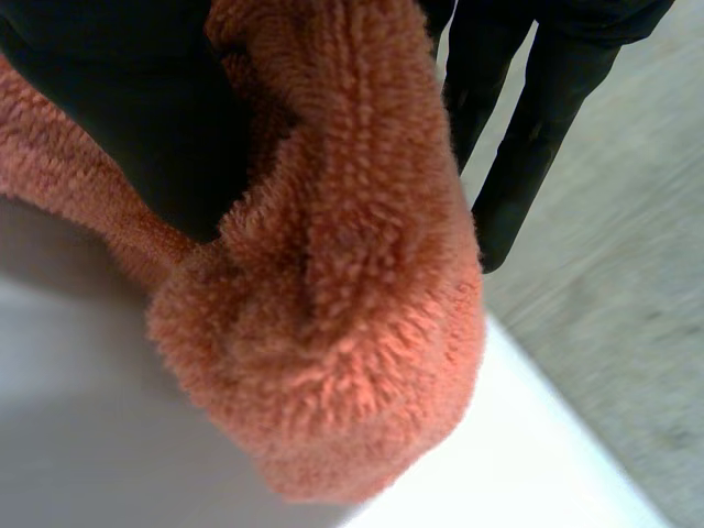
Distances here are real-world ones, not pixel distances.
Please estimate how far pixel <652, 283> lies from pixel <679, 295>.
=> 2.9 centimetres
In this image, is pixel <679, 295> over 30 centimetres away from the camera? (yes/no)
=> Yes
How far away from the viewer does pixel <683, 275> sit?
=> 50.5 centimetres
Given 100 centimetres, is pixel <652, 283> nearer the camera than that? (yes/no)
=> Yes
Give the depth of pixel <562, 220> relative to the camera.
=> 59.0 centimetres
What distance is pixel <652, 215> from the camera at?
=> 53.3 centimetres
